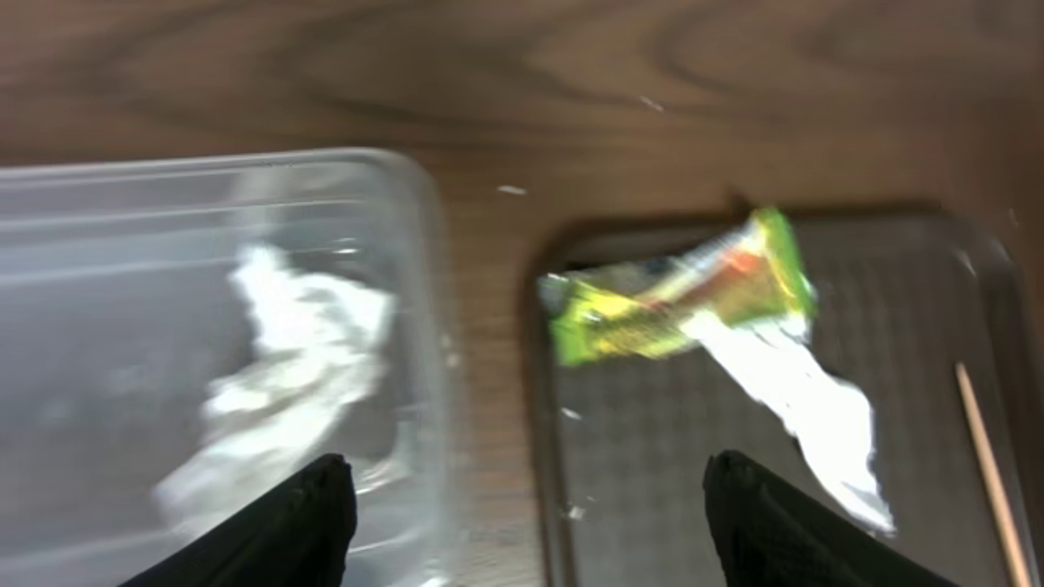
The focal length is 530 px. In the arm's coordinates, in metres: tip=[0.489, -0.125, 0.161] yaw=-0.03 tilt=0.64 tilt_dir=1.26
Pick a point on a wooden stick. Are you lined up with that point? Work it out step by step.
Wooden stick: pixel (987, 463)
Where the gripper would land if lowered straight down: (453, 414)
Gap right in the picture ≈ 0.309 m
Gap up in the picture ≈ -0.029 m
Picture right, in the arm's axes = (cos(yaw), sin(yaw)) = (cos(-0.03), sin(-0.03)) = (1.000, -0.030)
Picture up, in the arm's axes = (-sin(yaw), cos(yaw)) = (0.030, 1.000)
Move = gap right × picture right + gap up × picture up = 0.309 × (1.000, -0.030) + (-0.029) × (0.030, 1.000) = (0.308, -0.038) m
Goal = tip + move = (0.489, -0.125) + (0.308, -0.038) = (0.797, -0.163) m
Length of the move = √(0.308² + (-0.038)²) = 0.310 m
Lined up (within 0.02 m)? 0.310 ≥ 0.02, so no
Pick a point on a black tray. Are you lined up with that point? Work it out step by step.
Black tray: pixel (911, 276)
Where the gripper would land if lowered straight down: (453, 414)
Gap right in the picture ≈ 0.267 m
Gap up in the picture ≈ 0.080 m
Picture right, in the arm's axes = (cos(yaw), sin(yaw)) = (cos(-0.03), sin(-0.03)) = (1.000, -0.030)
Picture up, in the arm's axes = (-sin(yaw), cos(yaw)) = (0.030, 1.000)
Move = gap right × picture right + gap up × picture up = 0.267 × (1.000, -0.030) + 0.080 × (0.030, 1.000) = (0.269, 0.072) m
Goal = tip + move = (0.489, -0.125) + (0.269, 0.072) = (0.758, -0.053) m
Length of the move = √(0.269² + 0.072²) = 0.278 m
Lined up (within 0.02 m)? 0.278 ≥ 0.02, so no
